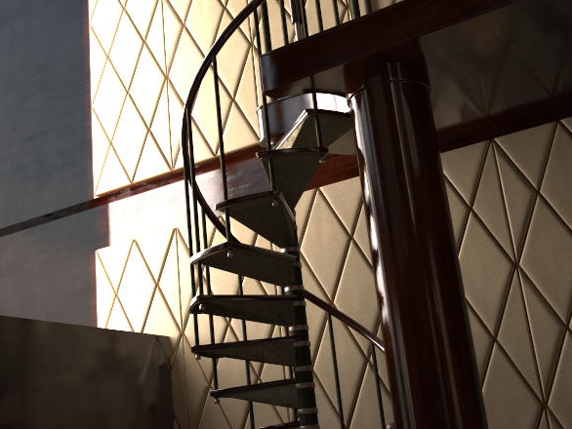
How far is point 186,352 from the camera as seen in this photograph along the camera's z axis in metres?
4.60

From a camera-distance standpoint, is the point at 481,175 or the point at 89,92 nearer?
the point at 481,175

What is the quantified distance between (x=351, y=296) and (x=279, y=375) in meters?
0.54

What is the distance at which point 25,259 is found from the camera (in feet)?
18.1

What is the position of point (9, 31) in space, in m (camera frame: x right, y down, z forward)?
(-1.96, -1.29, 5.98)

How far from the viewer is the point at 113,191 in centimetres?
515

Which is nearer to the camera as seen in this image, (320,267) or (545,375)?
(545,375)

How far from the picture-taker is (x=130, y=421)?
4.27 meters

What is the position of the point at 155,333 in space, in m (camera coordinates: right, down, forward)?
(-0.71, 0.65, 4.74)

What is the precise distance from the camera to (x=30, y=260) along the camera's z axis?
5.50 metres

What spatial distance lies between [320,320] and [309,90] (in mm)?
1309

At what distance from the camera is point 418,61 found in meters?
3.24

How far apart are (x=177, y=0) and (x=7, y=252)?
78.5 inches

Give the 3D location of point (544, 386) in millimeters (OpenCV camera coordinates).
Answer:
(1054, 701, 3638)

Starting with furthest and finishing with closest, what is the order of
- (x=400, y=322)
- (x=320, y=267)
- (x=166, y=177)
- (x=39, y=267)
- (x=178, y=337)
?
(x=39, y=267), (x=166, y=177), (x=178, y=337), (x=320, y=267), (x=400, y=322)

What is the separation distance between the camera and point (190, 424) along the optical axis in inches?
177

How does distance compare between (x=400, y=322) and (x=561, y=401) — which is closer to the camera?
(x=400, y=322)

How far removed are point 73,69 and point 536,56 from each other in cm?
326

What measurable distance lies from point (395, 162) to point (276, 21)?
1.88 metres

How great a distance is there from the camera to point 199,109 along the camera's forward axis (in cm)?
488

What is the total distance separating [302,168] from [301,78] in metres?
0.41

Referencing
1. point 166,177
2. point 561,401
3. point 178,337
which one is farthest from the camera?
point 166,177

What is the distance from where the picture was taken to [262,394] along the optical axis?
3646 mm
